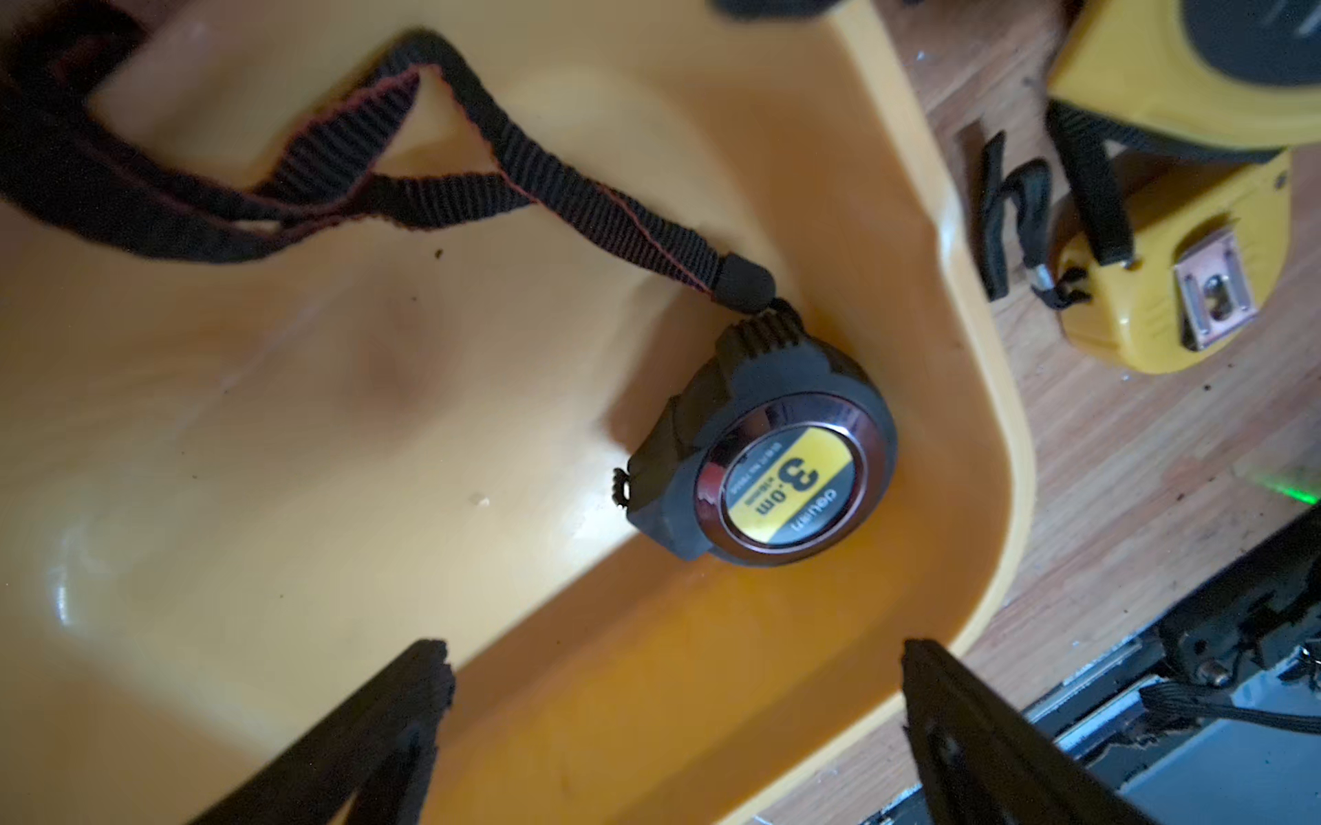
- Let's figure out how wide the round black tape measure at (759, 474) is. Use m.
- Approx. 0.058 m.
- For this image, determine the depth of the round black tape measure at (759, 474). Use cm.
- Approx. 11.5 cm.
